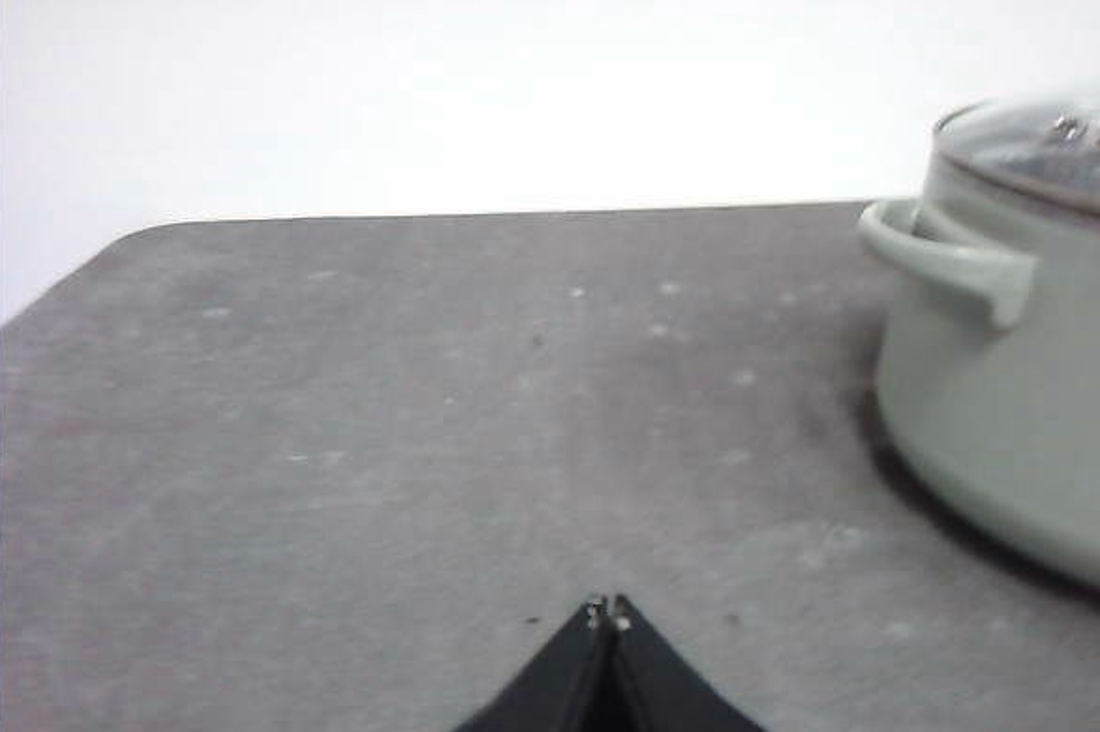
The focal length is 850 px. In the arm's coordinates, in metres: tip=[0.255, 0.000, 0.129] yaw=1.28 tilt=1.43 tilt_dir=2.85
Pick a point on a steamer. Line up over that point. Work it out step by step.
Steamer: at (1044, 396)
Going straight down, the gripper lands: below the picture
Error right in the picture ≈ 0.145 m
Error up in the picture ≈ 0.152 m
Picture right, in the arm's axes = (cos(yaw), sin(yaw)) = (cos(1.28), sin(1.28)) = (0.287, 0.958)
Picture up, in the arm's axes = (-sin(yaw), cos(yaw)) = (-0.958, 0.287)
Move = error right * picture right + error up * picture up = 0.145 * (0.287, 0.958) + 0.152 * (-0.958, 0.287) = (-0.104, 0.183) m
Target = tip + move = (0.255, 0.000) + (-0.104, 0.183) = (0.151, 0.183) m
Length of the move = sqrt((-0.104)^2 + 0.183^2) = 0.210 m
Lined up already (within 0.02 m)? 0.210 >= 0.02, so no
